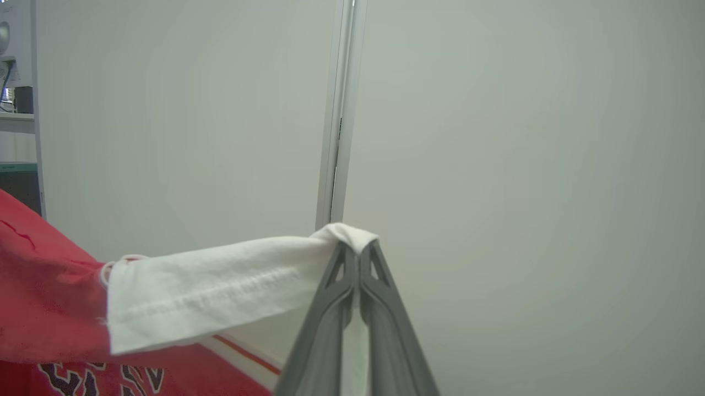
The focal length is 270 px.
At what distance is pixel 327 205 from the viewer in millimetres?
694

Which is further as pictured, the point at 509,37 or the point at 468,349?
the point at 468,349

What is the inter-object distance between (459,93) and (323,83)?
0.32 meters

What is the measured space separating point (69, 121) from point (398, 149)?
3.415 feet

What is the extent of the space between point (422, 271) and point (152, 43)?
961mm

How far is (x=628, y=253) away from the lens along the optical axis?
1.781 ft

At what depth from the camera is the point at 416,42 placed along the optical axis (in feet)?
1.95

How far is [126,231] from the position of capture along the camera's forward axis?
836 mm

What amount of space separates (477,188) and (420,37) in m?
0.36

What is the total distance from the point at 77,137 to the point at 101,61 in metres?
0.25

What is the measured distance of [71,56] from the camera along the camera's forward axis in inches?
31.65

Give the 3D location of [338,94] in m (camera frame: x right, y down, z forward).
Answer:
(-0.028, -0.301, 0.652)

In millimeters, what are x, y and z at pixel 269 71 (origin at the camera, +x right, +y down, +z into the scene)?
(-205, -374, 685)

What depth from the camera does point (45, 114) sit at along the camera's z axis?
85.1 centimetres

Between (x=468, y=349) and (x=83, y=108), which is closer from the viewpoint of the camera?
(x=468, y=349)

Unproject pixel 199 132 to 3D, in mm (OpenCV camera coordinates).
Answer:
(-417, -240, 747)

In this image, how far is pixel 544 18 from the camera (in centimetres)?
52.7

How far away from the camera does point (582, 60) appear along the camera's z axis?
52.1 cm

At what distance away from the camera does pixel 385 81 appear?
2.035ft

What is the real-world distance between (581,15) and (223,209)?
3.063 ft
